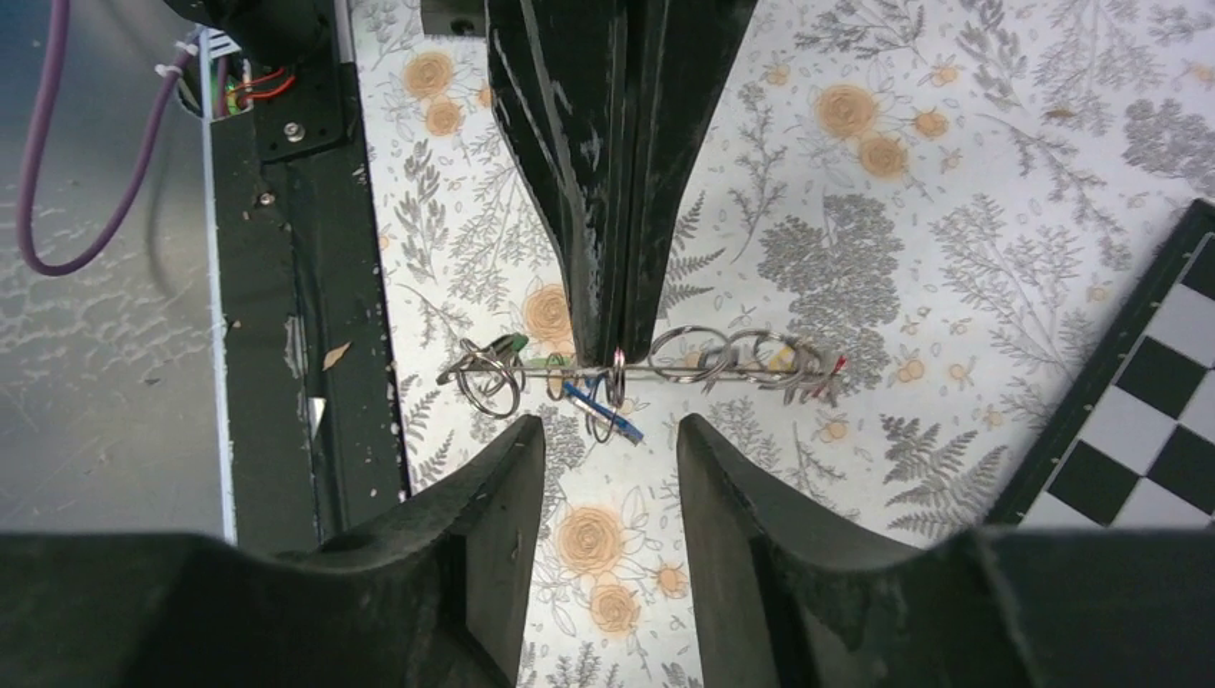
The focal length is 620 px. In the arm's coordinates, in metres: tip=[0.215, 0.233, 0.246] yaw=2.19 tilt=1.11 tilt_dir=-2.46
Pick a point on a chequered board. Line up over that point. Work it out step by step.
Chequered board: pixel (1115, 472)
Going straight down, the gripper lands at: (668, 470)
Offset right in the picture ≈ 0.240 m
Offset up in the picture ≈ -0.004 m
Picture right, in the arm's axes = (cos(yaw), sin(yaw)) = (cos(2.19), sin(2.19)) = (-0.580, 0.814)
Picture up, in the arm's axes = (-sin(yaw), cos(yaw)) = (-0.814, -0.580)
Move = offset right × picture right + offset up × picture up = 0.240 × (-0.580, 0.814) + (-0.004) × (-0.814, -0.580) = (-0.136, 0.198) m
Target = tip + move = (0.215, 0.233) + (-0.136, 0.198) = (0.079, 0.431) m
Distance to move = √((-0.136)² + 0.198²) = 0.240 m
Lined up before the move (within 0.02 m)? 0.240 ≥ 0.02, so no
